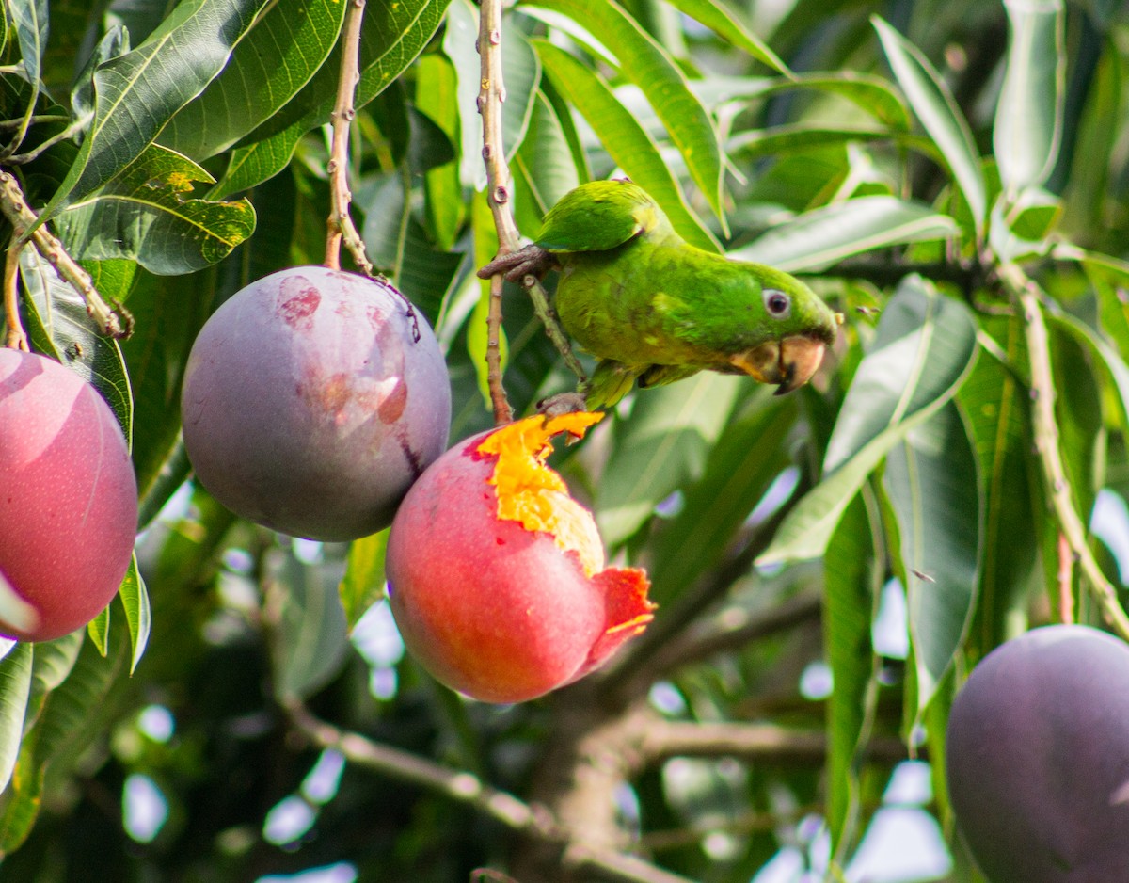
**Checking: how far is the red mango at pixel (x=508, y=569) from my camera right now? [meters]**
0.605 meters.

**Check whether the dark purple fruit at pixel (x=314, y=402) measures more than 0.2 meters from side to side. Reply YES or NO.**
NO.

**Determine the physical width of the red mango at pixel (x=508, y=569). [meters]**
0.088 meters.

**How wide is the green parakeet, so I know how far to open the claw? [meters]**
0.066 meters.

